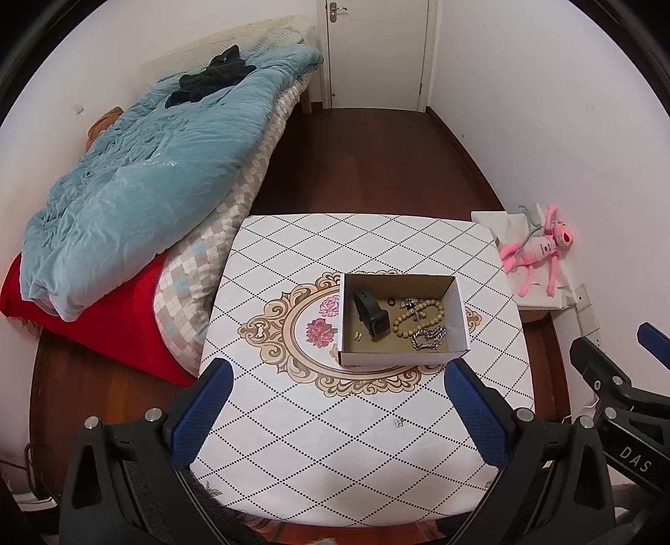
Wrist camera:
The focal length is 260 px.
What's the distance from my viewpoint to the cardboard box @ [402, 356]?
0.318 m.
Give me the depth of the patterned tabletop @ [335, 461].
0.294 m.
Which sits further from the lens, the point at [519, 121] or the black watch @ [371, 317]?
The point at [519, 121].
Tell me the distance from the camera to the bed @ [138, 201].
0.360 m.
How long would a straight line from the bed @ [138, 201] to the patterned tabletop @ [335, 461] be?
0.551 m.
